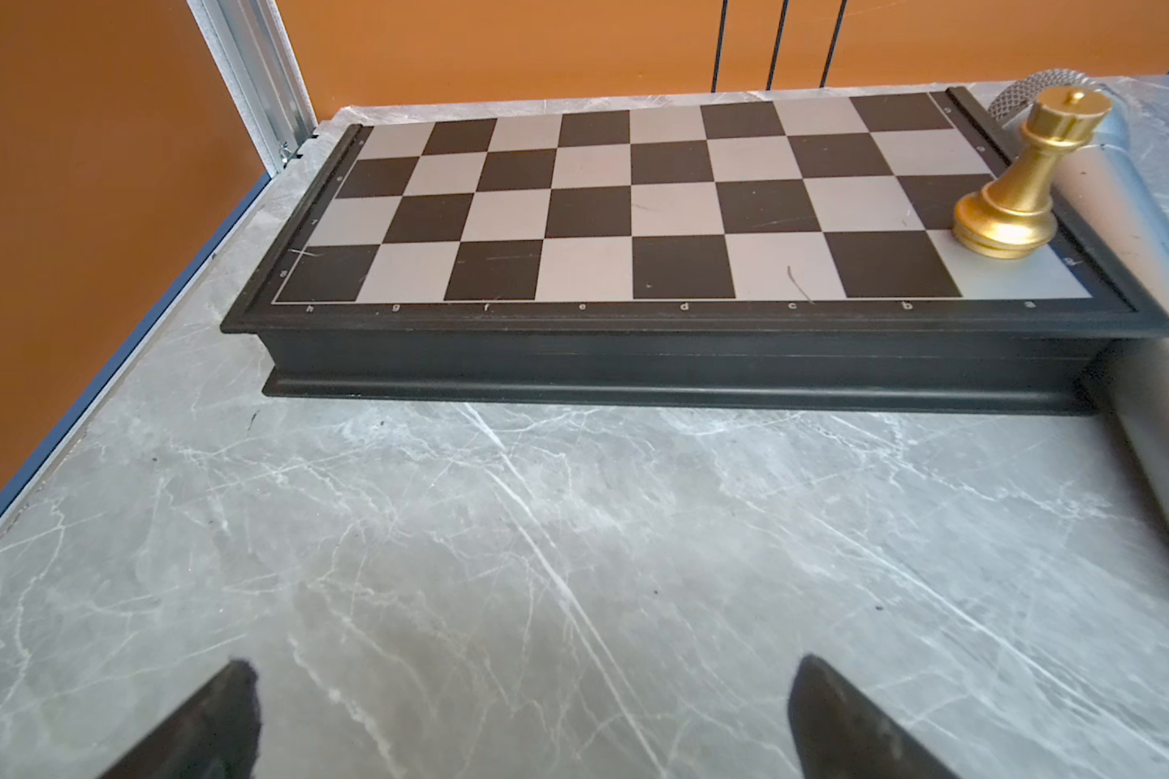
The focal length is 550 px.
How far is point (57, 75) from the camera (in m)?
0.289
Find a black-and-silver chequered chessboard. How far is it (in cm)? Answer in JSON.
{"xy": [606, 195], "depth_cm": 24.0}
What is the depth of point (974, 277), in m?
0.183
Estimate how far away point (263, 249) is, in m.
0.313
